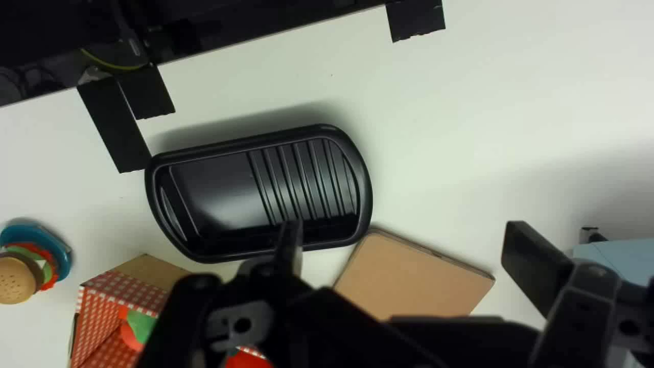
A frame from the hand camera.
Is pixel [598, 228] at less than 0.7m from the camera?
yes

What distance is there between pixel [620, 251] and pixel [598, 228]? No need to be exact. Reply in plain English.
The Euclidean distance from pixel [620, 251] to pixel [598, 228] measures 0.06m.

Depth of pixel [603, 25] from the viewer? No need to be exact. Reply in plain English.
The image puts pixel [603, 25] at a depth of 0.35m.

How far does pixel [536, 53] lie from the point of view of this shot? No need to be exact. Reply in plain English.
The depth of pixel [536, 53] is 0.36m.

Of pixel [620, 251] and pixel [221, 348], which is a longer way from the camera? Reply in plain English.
Ranking pixel [620, 251] and pixel [221, 348] by depth, the farther comes out as pixel [620, 251].

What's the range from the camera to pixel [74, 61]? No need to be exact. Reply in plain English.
From the lens, pixel [74, 61] is about 0.41m away.

